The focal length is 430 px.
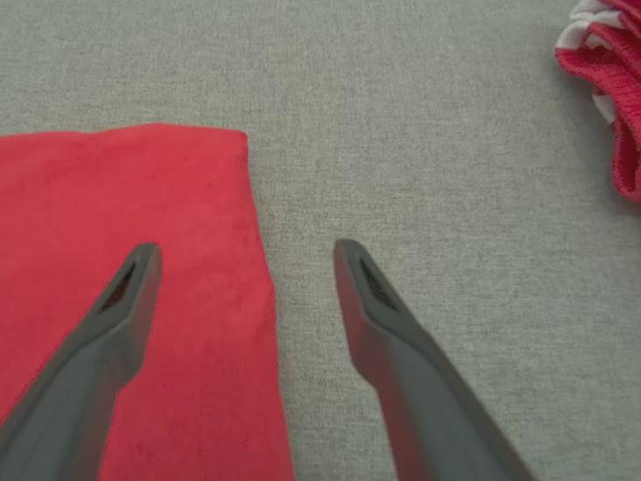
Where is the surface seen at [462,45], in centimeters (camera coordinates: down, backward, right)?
(-10.7, -25.2, 7.7)

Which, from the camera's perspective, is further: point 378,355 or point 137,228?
point 137,228

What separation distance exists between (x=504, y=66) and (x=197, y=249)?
195mm

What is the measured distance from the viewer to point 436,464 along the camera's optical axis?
0.067m

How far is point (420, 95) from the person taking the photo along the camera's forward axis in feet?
0.757

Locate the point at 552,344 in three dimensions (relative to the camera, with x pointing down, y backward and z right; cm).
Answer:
(4.0, -18.8, 8.7)

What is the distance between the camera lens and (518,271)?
0.198m

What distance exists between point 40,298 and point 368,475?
0.130 m

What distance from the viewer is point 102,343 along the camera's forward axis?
2.80 inches

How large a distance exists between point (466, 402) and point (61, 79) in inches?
9.32

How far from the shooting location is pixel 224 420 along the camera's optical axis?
5.35 inches

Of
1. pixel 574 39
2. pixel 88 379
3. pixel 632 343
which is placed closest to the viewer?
pixel 88 379

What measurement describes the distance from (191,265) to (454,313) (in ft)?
0.346

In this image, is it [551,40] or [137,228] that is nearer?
[137,228]

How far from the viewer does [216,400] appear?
0.450 ft

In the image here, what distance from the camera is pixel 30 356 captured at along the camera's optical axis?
128 mm

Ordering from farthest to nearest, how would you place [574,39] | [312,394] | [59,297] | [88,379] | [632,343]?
[574,39]
[632,343]
[312,394]
[59,297]
[88,379]

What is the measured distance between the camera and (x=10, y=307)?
5.20 inches

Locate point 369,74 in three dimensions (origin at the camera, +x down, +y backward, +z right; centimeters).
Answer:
(-8.7, -23.3, 2.5)

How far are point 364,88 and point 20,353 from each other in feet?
0.642

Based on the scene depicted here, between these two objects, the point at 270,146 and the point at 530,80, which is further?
the point at 530,80

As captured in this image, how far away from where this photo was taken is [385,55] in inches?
9.49

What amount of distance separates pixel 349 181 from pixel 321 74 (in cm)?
6.8
